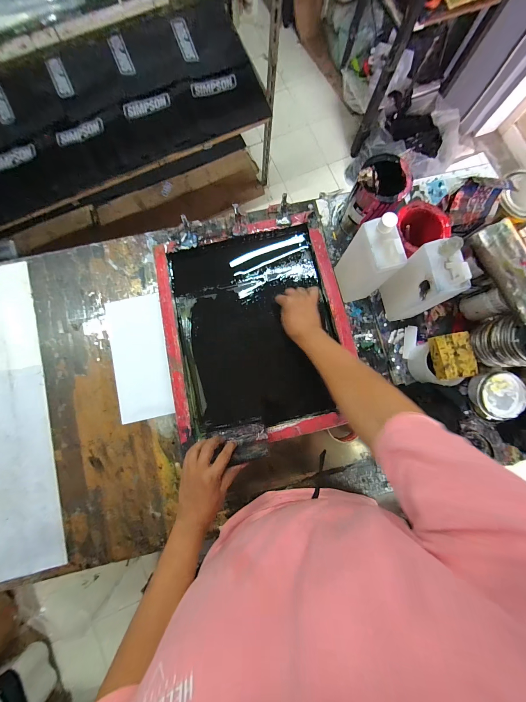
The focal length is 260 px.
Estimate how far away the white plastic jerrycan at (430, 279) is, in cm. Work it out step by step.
Endpoints: (382, 304), (467, 262)
Actual size ≈ 19.0 cm
Apparent size = sqrt((467 - 382)^2 + (304 - 262)^2) = 95 px
Depth = focal length * actual size / apparent size = 260 * 19.0 / 95 = 52.0 cm
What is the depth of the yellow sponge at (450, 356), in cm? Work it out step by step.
Endpoints: (451, 333), (460, 381)
Actual size ≈ 10.2 cm
Apparent size = sqrt((460 - 451)^2 + (381 - 333)^2) = 49 px
Depth = focal length * actual size / apparent size = 260 * 10.2 / 49 = 54.1 cm
